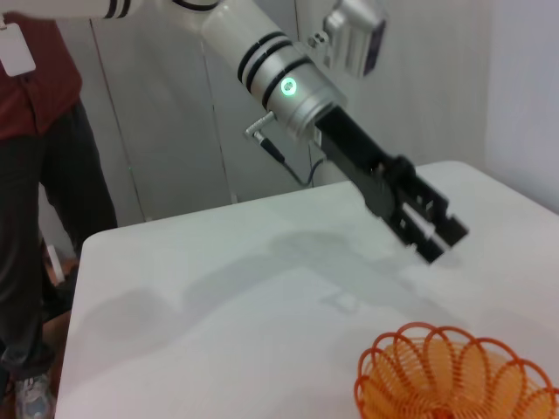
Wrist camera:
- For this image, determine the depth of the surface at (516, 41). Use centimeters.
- 74.3cm
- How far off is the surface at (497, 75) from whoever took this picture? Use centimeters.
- 80.1cm
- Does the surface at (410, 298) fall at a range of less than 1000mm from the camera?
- Yes
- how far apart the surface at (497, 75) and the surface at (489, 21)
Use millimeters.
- 81mm
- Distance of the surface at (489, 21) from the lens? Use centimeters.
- 79.7cm
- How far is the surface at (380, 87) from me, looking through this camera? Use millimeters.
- 1269mm
